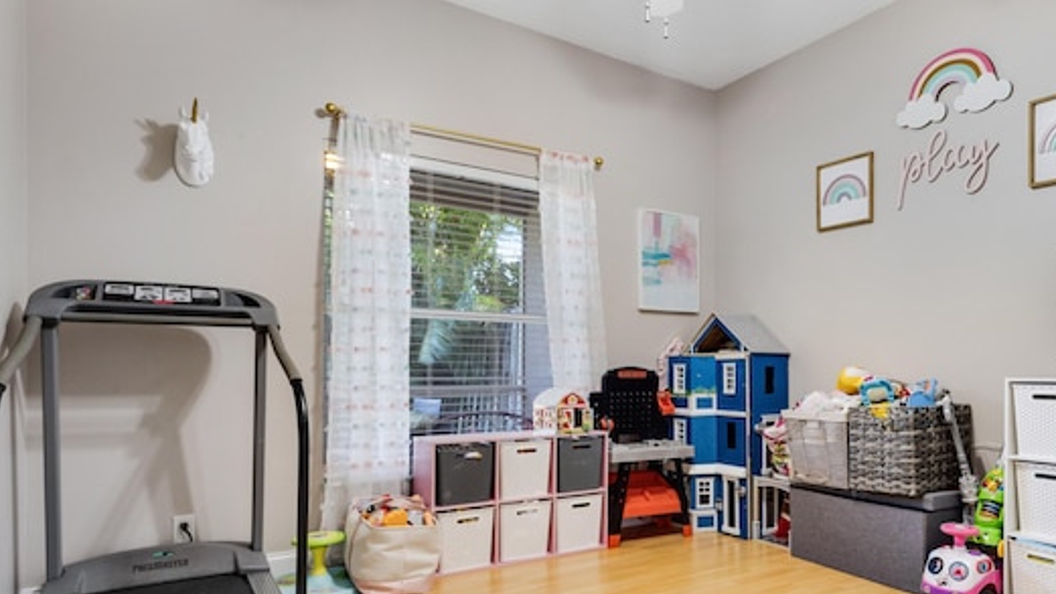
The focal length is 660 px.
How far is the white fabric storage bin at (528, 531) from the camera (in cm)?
333.0
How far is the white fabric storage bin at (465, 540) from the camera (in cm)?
315.4
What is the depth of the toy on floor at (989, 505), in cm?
273.6
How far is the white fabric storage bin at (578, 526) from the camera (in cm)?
351.0
